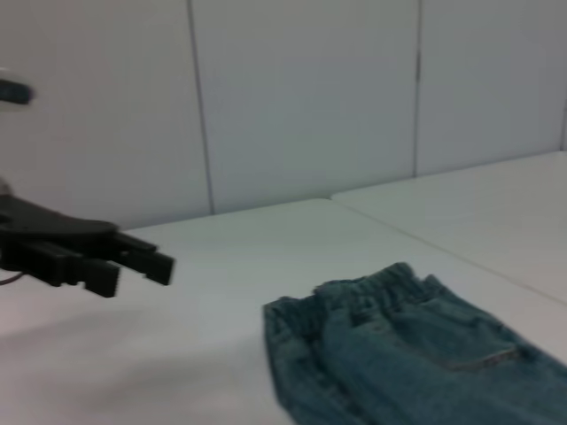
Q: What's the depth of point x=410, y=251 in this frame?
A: 66.7 cm
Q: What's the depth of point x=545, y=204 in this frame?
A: 82.7 cm
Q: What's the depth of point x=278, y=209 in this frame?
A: 86.3 cm
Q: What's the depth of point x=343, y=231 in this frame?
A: 74.9 cm
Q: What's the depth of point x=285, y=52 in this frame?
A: 82.0 cm
